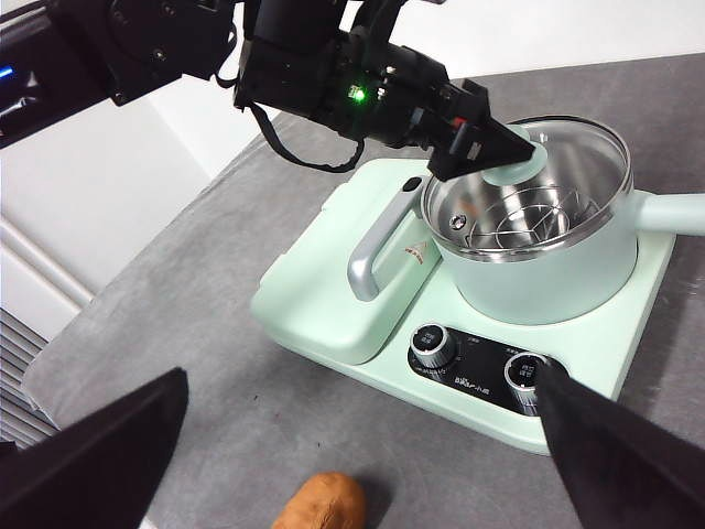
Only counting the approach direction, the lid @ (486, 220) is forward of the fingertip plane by 28 centimeters.
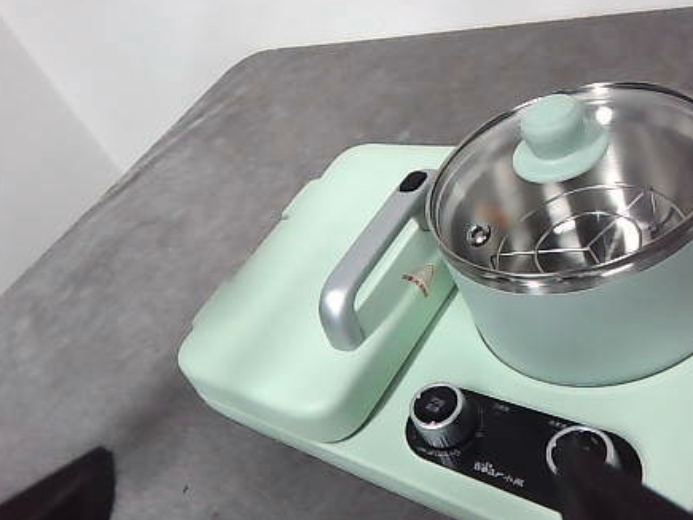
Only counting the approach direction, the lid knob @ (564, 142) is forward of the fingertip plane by 26 centimeters.
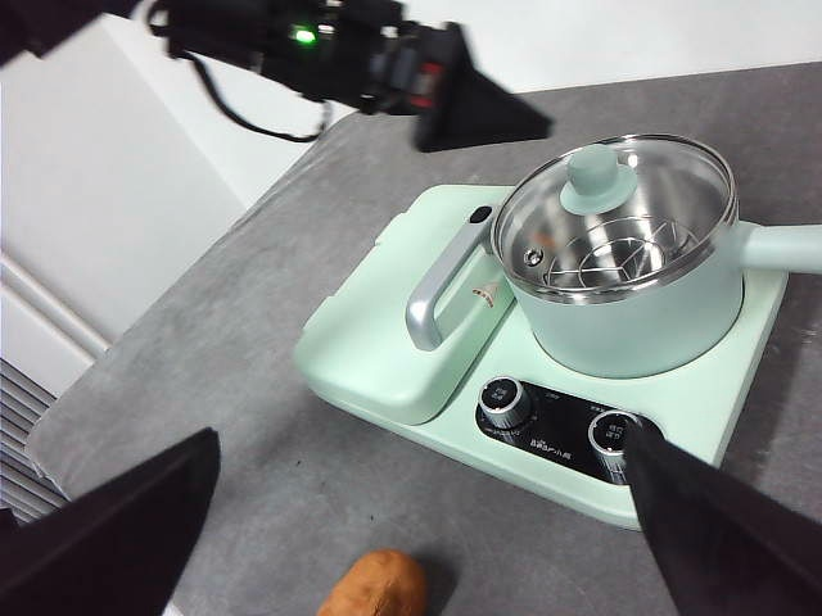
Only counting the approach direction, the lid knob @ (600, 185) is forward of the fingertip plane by 26 centimeters.
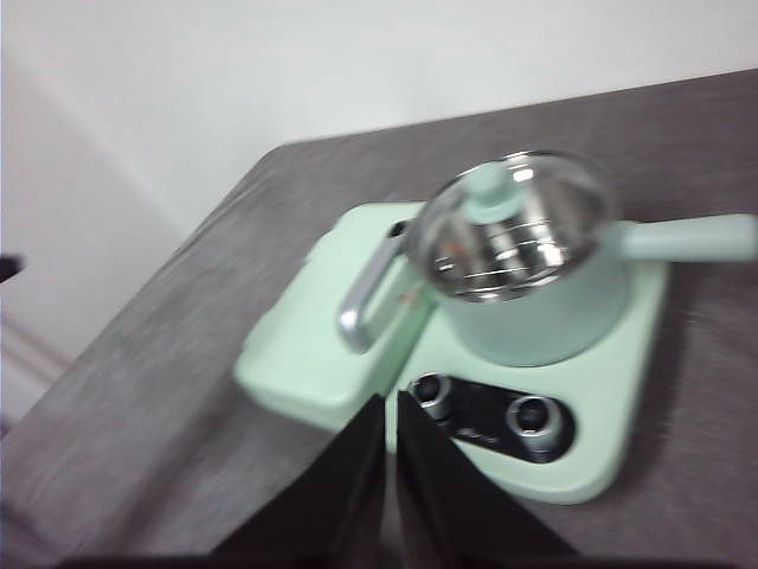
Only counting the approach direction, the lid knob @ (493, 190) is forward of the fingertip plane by 28 centimeters.
